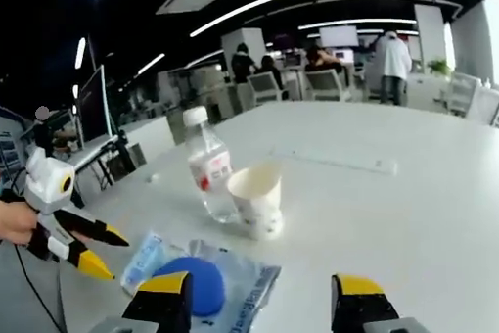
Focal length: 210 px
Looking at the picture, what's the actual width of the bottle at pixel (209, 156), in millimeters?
Looks like 57 mm.
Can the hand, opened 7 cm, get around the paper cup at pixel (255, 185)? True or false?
True
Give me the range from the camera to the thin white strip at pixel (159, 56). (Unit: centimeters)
Looks like 420.7 cm.
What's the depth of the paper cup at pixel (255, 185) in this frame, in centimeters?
Maybe 26.7 cm.
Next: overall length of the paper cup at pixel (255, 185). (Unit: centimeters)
I'd guess 9.8 cm.
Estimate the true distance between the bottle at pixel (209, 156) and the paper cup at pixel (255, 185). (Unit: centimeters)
Close to 7.1 cm.
